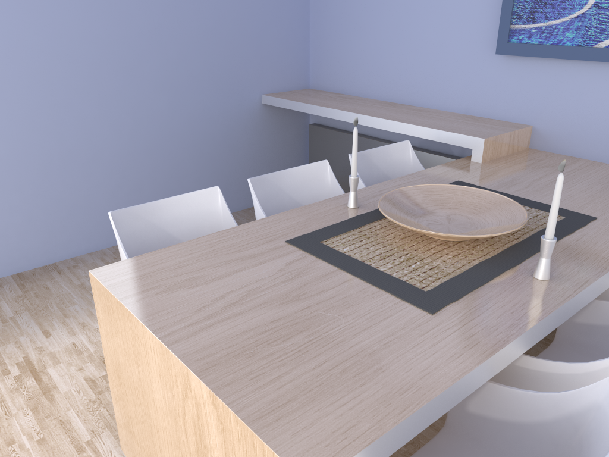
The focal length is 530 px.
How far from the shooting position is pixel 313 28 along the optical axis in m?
3.90

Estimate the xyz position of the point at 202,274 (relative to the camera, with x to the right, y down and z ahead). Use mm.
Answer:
(-297, 133, 1537)

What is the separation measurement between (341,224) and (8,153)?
2.04m

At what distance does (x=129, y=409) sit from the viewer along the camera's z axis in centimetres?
161

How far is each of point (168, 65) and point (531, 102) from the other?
2.15 m

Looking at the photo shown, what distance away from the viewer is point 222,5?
3.42 meters

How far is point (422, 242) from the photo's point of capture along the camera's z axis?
1.73m

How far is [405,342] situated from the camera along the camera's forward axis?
1.22m

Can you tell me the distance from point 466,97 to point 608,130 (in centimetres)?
80

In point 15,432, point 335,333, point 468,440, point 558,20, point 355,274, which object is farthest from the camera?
point 558,20

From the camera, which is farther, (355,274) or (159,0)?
(159,0)

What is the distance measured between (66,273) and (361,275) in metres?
2.21

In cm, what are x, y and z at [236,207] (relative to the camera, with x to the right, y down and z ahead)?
(-51, -16, 398)

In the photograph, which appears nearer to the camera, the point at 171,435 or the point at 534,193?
the point at 171,435

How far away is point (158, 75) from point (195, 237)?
5.40ft

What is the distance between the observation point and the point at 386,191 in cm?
220

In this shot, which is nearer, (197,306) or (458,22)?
(197,306)

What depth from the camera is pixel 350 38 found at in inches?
144

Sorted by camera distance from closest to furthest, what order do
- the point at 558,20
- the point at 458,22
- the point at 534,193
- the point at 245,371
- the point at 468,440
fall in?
the point at 245,371, the point at 468,440, the point at 534,193, the point at 558,20, the point at 458,22

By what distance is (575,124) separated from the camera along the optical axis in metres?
2.65

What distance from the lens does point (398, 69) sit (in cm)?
340

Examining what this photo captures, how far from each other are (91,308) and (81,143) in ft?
3.32

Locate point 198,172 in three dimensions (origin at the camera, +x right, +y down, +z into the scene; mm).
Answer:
(-737, -388, 3680)
